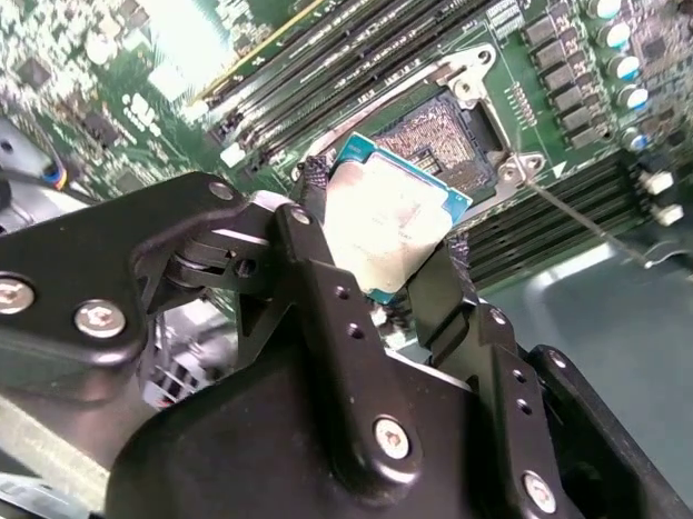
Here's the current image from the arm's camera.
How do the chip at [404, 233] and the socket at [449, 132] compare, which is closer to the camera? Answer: The chip, by the look of it.
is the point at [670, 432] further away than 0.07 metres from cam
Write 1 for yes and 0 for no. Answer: 1
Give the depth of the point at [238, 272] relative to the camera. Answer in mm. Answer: The depth is 107 millimetres.
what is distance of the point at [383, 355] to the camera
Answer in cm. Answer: The point at [383, 355] sits about 7.7 centimetres away.
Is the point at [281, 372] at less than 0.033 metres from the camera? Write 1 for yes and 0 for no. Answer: 0
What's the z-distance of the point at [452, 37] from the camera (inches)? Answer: Close to 6.9 inches.
